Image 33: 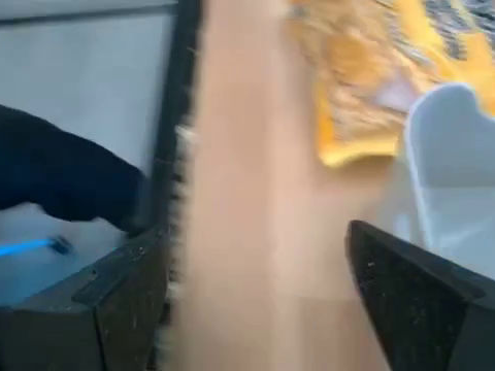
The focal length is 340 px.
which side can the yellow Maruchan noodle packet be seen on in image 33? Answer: right
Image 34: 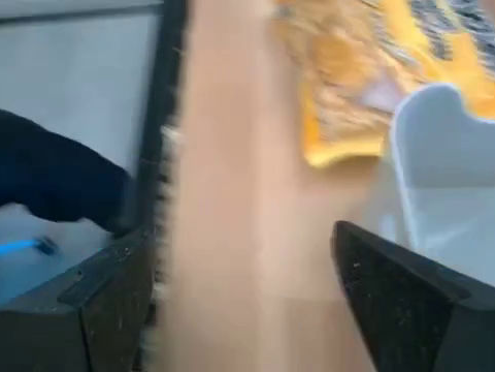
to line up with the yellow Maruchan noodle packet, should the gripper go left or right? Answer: right
